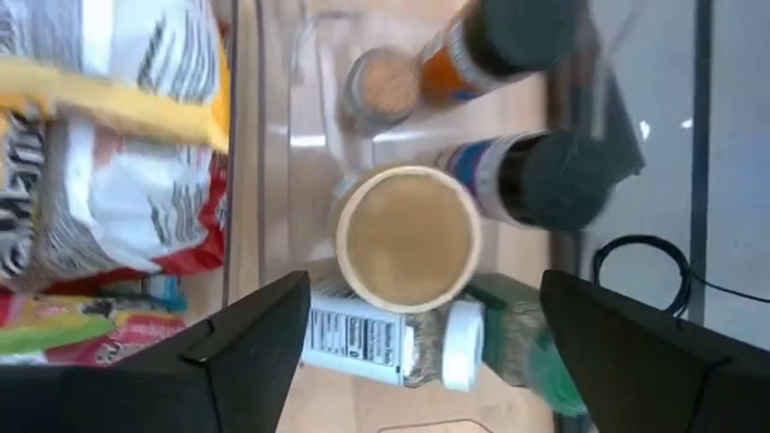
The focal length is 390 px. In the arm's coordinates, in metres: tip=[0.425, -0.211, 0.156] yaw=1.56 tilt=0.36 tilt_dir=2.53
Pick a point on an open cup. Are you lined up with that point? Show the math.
Open cup: pixel (407, 238)
Going straight down, the gripper lands at: (390, 260)
Error right in the picture ≈ 0.006 m
Error up in the picture ≈ 0.008 m
Picture right, in the arm's axes = (cos(yaw), sin(yaw)) = (cos(1.56), sin(1.56)) = (0.011, 1.000)
Picture up, in the arm's axes = (-sin(yaw), cos(yaw)) = (-1.000, 0.011)
Move = error right × picture right + error up × picture up = 0.006 × (0.011, 1.000) + 0.008 × (-1.000, 0.011) = (-0.008, 0.006) m
Goal = tip + move = (0.425, -0.211) + (-0.008, 0.006) = (0.417, -0.205) m
Length of the move = √((-0.008)² + 0.006²) = 0.010 m
Lined up (within 0.02 m)? 0.010 < 0.02, so yes
